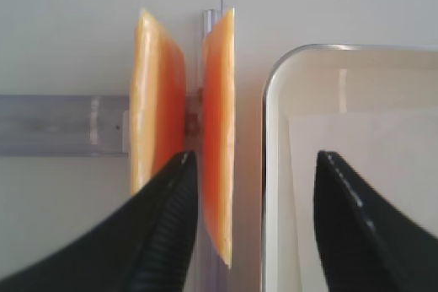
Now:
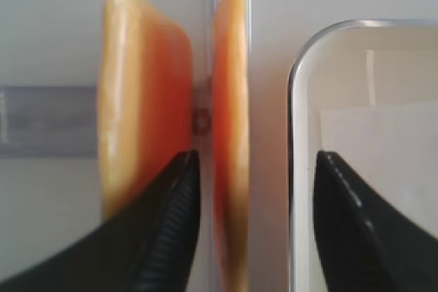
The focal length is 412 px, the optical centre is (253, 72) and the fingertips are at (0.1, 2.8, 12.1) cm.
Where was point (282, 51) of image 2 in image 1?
[257, 67]
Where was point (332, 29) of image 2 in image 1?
[300, 49]
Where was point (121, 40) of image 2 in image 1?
[146, 56]
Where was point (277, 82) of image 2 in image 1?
[252, 93]
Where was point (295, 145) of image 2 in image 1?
[267, 146]
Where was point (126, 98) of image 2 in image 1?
[149, 104]
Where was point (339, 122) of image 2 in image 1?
[305, 127]
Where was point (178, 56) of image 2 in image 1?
[177, 70]
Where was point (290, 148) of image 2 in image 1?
[263, 148]
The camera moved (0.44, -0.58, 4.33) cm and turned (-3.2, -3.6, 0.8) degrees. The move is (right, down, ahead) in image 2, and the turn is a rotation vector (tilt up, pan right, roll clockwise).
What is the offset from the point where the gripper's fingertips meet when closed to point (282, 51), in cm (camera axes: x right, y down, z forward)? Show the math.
In image 1: (257, 67)
Lens distortion: small
Corrected for the turn = (257, 67) rotated by (3.2, 3.6, -0.8) degrees = (283, 44)
Parallax in y = 44 - 51 = -7 px, too small to triangulate
Depth by eye ~ 19.7 cm
Right of the camera = (x - centre x) * depth / focal length = (282 - 253) * 19.7 / 412 = 1.4 cm
Down from the camera = (y - centre y) * depth / focal length = (51 - 72) * 19.7 / 412 = -1.0 cm
From the fingertips = (right, down, depth) - fingertips = (1.4, -1.0, 19.7) - (0.1, 2.8, 12.1) = (1.3, -3.8, 7.6) cm
Between the fingers? no
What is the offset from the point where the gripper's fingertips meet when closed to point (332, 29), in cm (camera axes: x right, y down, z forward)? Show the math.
In image 1: (300, 49)
Lens distortion: small
Corrected for the turn = (300, 49) rotated by (3.2, 3.6, -0.8) degrees = (326, 25)
Parallax in x = 326 - 332 = -6 px, too small to triangulate
Depth by eye ~ 17.4 cm
Right of the camera = (x - centre x) * depth / focal length = (332 - 253) * 17.4 / 412 = 3.3 cm
Down from the camera = (y - centre y) * depth / focal length = (29 - 72) * 17.4 / 412 = -1.8 cm
From the fingertips = (right, down, depth) - fingertips = (3.3, -1.8, 17.4) - (0.1, 2.8, 12.1) = (3.2, -4.6, 5.3) cm
Between the fingers? no
